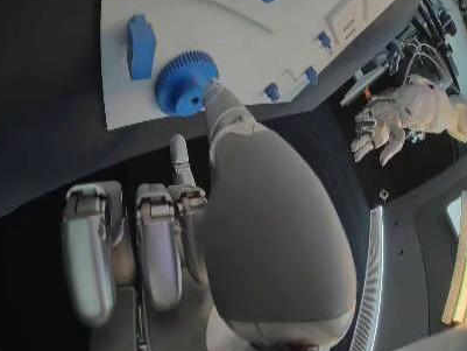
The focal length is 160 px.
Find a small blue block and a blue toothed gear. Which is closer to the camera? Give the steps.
Small blue block: pixel (141, 40), depth: about 6.0 cm
Blue toothed gear: pixel (182, 84), depth: about 11.8 cm
Depths: 6.0 < 11.8
Closer: small blue block
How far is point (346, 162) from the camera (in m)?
1.829
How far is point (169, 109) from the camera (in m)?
0.133
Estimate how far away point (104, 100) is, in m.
0.104
